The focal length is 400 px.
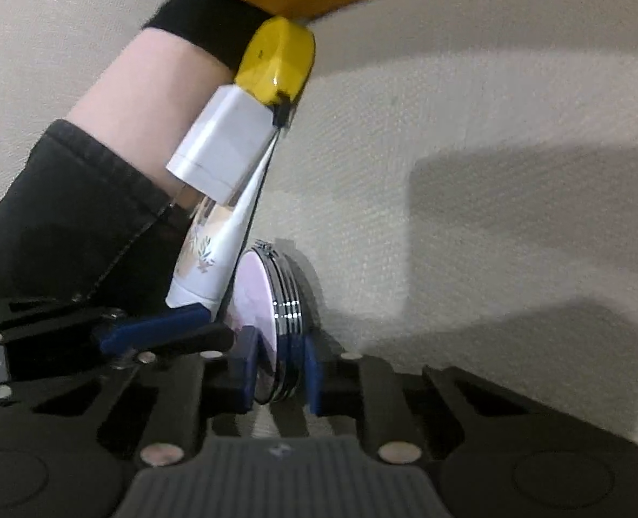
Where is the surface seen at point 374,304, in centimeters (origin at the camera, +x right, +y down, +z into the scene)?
(1.9, 1.6, 14.1)

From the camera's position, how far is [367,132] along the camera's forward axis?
14.8 cm

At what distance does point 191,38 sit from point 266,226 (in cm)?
12.0

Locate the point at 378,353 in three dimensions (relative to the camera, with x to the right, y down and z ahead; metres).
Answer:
(0.021, 0.032, 0.137)

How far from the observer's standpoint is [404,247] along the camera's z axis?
0.133 meters

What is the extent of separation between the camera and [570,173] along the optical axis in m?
0.090

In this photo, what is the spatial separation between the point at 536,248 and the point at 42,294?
9.42 inches

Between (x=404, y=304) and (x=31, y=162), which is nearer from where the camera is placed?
(x=404, y=304)

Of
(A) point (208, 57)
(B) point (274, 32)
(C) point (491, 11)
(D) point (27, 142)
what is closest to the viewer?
(C) point (491, 11)

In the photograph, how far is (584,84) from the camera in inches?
3.34

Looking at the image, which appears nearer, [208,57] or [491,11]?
[491,11]

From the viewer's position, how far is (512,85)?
4.04 inches

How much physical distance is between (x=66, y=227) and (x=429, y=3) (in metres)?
0.207

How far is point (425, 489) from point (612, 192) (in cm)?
8.2

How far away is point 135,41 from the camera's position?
202mm

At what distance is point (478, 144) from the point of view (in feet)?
0.369

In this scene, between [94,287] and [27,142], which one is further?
[27,142]

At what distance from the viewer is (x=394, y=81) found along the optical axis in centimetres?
13.9

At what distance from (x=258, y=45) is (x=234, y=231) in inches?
3.91

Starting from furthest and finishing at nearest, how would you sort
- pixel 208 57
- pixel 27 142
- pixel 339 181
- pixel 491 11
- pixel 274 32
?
pixel 27 142, pixel 208 57, pixel 274 32, pixel 339 181, pixel 491 11

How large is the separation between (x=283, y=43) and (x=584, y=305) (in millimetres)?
165

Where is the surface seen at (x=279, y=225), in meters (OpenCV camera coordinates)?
(-0.018, -0.015, 0.186)

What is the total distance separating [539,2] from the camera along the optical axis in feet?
0.303
